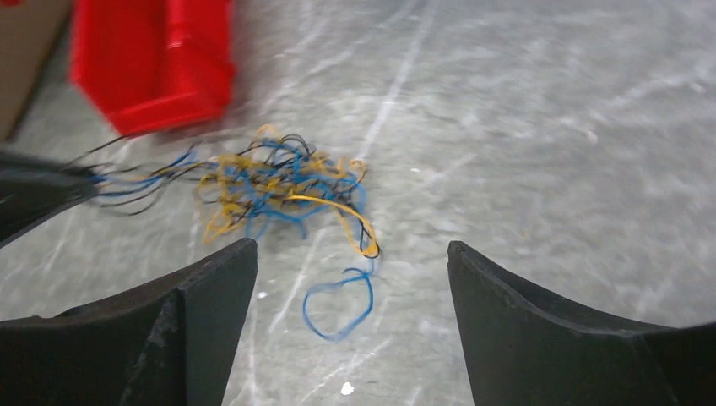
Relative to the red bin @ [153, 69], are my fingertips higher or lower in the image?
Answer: Lower
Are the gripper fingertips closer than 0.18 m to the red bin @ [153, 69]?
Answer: No
